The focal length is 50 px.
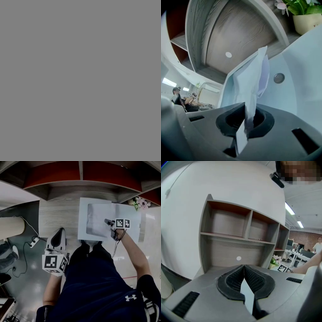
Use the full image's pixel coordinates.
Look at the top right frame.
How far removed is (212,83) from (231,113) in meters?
1.321

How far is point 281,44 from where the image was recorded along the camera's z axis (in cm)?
16.5

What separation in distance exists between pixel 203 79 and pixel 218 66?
0.988 metres

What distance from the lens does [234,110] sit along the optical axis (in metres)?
0.072

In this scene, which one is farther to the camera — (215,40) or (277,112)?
(215,40)

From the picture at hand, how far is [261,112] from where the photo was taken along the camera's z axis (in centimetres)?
6.5

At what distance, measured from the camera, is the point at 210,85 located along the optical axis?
153.2cm

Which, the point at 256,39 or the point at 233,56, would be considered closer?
the point at 256,39

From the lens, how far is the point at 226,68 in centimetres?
46.5

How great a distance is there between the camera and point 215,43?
0.784 feet

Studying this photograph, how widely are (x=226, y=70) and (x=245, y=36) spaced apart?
38.2 cm

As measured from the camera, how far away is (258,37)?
173 mm

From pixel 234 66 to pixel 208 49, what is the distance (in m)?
0.257

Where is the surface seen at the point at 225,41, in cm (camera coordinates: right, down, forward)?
(-9.9, -22.3, 22.3)

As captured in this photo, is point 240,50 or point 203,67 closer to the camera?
point 240,50

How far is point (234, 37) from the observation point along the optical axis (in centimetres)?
19.8

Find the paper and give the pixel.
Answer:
(250, 79)

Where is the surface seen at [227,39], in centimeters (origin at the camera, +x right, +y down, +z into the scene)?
(-8.6, -22.5, 21.3)
